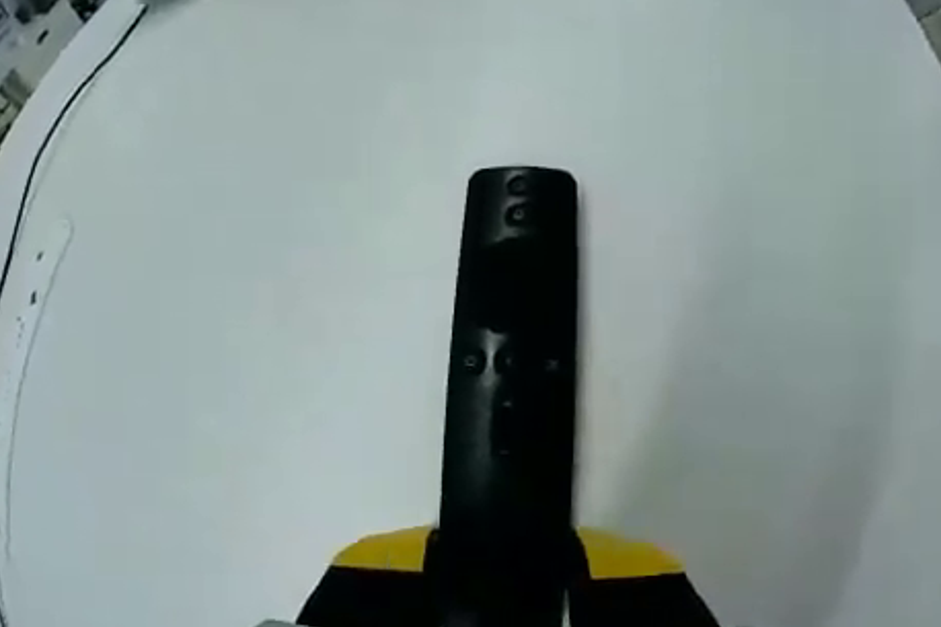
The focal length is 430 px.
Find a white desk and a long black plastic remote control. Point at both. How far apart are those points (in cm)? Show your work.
White desk: at (755, 198), depth ≈ 15.5 cm
Long black plastic remote control: at (508, 403), depth ≈ 11.4 cm
Offset across the image ≈ 12.4 cm
Depth offset = 15.5 - 11.4 = 4.1 cm
Total distance = √(offset across the image² + depth offset²) = √(12.4² + 4.1²) = 13.1 cm
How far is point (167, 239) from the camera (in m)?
0.164
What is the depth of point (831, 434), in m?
0.127
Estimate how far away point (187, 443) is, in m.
0.137
